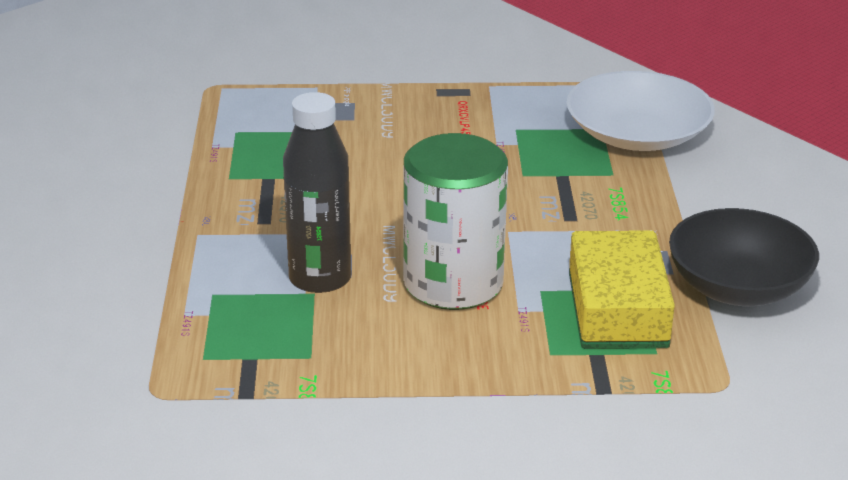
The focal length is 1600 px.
[request] Now determine: the bowl @ (640,109) or the can @ (454,220), which is farther from the camera?
[reply] the bowl
[request] Now determine: point (595,90) or the bottle @ (317,197), which is farther from the camera?
[reply] point (595,90)
[request] Now determine: point (510,148) or point (618,252), which is farther from the camera?
[reply] point (510,148)
[request] Now determine: point (720,233) or point (734,470), which is farther from the camera?
[reply] point (720,233)
[request] What's the camera's distance to point (349,415) in cm? Round it.
[reply] 106 cm
[request] Distance of point (321,238) from the lens in cm? Round it.
[reply] 115 cm
[request] Tell me the distance between the bottle @ (317,197) and the bowl @ (640,109). Report lengths in cm. Round it.
[reply] 39 cm
